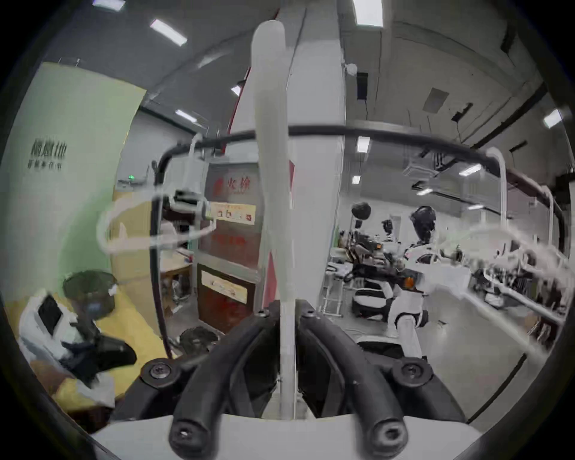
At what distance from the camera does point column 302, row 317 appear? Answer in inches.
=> About 3.4 in
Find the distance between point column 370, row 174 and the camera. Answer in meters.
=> About 4.636 m
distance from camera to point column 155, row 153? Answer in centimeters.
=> About 342.5 cm
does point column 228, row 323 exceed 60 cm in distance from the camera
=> Yes
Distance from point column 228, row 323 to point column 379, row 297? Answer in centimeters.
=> About 212.9 cm
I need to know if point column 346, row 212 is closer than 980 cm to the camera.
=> Yes
